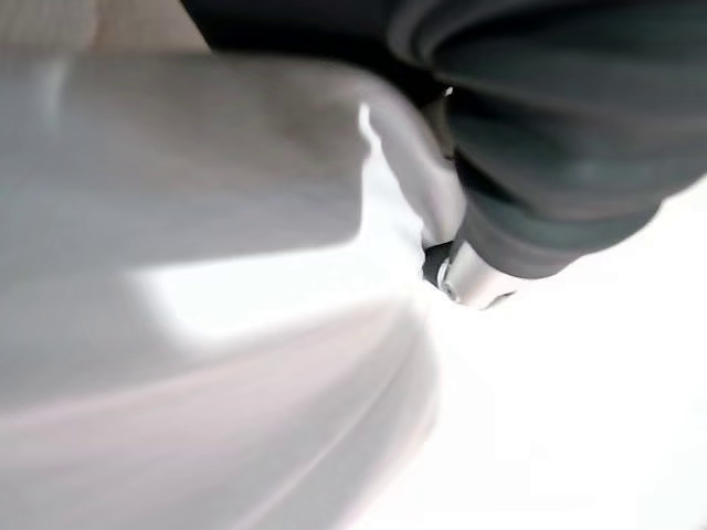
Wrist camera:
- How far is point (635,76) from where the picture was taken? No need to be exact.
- around 6 centimetres
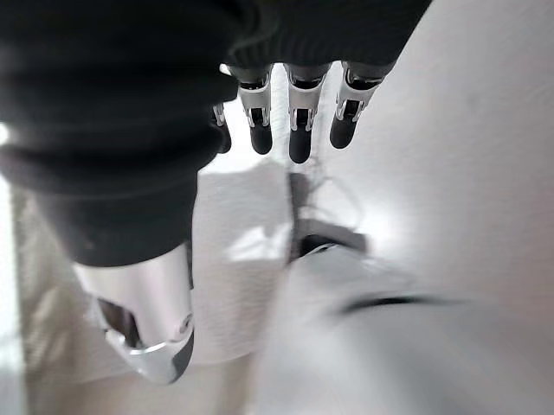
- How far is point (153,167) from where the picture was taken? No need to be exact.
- around 6 centimetres
